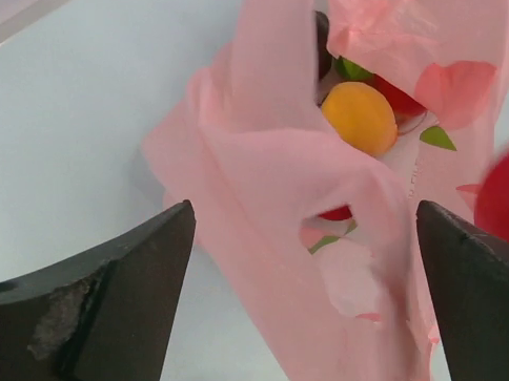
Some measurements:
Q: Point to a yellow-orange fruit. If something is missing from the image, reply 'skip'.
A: (x=359, y=115)
